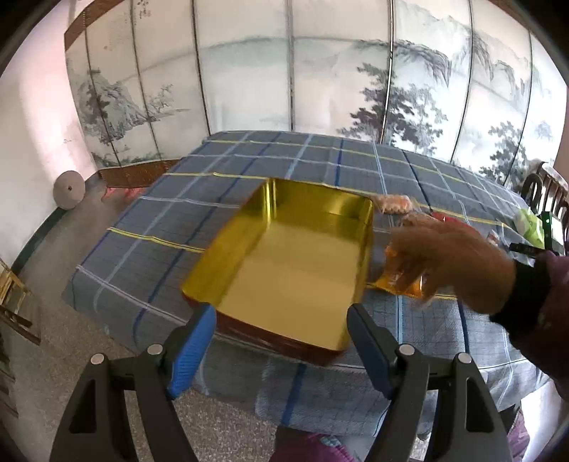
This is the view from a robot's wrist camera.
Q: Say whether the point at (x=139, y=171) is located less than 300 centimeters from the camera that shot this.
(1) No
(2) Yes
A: (2)
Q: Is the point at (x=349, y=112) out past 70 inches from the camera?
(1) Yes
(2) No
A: (2)
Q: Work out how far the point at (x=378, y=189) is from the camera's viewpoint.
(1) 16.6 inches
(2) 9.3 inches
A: (1)
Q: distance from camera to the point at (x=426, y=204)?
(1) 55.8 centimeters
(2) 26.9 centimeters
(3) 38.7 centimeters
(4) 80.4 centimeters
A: (3)
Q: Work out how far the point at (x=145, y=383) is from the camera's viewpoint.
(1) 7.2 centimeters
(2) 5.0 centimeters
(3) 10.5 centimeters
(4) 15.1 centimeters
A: (2)
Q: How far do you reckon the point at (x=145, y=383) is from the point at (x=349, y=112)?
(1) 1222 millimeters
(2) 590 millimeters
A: (1)
